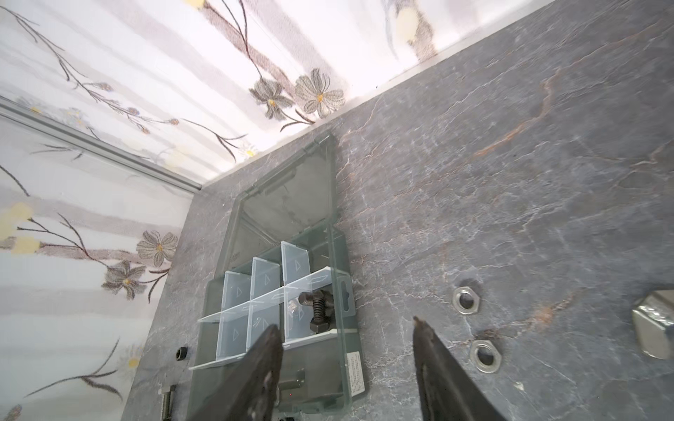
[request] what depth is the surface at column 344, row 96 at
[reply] roughly 497 millimetres
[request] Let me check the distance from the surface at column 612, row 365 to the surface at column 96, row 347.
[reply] roughly 933 millimetres
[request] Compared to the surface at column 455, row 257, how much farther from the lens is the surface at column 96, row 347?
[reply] roughly 323 millimetres
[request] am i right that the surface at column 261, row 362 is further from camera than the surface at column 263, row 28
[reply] no
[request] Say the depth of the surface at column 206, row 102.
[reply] roughly 534 millimetres
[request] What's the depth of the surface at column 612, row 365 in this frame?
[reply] roughly 174 millimetres
